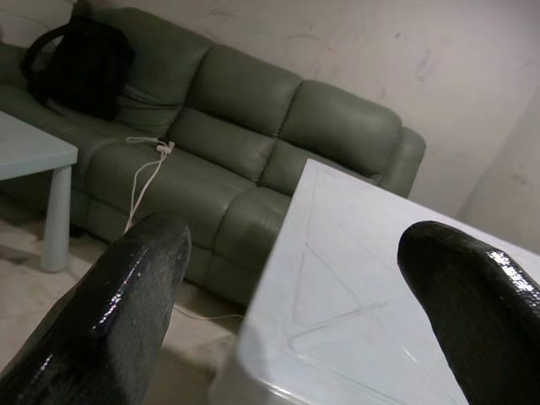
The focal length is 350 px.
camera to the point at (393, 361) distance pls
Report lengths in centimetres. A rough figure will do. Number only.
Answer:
26
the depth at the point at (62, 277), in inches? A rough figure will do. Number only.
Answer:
45
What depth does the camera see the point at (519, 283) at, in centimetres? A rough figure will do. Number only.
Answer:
7
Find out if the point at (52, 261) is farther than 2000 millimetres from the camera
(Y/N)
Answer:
N
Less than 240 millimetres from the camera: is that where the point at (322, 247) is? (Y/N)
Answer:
N
